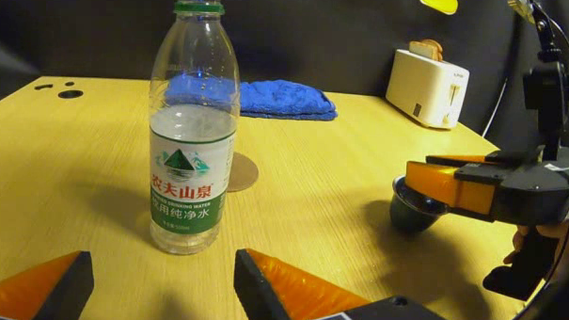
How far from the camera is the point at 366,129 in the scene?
59.4 cm

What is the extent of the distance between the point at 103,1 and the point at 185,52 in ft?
1.504

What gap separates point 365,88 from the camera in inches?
31.02

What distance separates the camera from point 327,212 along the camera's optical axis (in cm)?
34.6

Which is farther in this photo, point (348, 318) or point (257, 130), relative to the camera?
point (257, 130)

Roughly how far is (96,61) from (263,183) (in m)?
0.461

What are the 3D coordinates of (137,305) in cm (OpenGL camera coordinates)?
(-9.7, -13.3, -18.8)

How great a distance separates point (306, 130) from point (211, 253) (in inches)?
12.95

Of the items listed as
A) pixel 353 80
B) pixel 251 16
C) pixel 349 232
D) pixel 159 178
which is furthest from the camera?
pixel 353 80

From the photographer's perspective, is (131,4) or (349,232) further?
(131,4)

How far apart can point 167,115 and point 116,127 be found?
0.934ft

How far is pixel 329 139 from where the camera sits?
0.515m

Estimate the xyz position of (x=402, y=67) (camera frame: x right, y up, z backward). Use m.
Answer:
(0.336, 0.253, -0.737)

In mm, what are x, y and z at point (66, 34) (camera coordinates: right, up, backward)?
(-417, 284, -429)

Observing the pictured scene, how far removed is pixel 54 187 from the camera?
9.98 inches

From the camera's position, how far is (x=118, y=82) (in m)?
0.540

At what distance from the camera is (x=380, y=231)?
0.334 meters

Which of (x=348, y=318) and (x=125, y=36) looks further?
(x=125, y=36)

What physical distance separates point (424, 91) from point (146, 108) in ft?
2.066

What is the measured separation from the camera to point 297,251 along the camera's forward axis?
283 millimetres

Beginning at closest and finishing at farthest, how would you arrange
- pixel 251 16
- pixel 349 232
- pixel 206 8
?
1. pixel 206 8
2. pixel 349 232
3. pixel 251 16

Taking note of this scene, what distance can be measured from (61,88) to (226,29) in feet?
1.216

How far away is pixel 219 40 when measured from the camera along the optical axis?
0.161 m
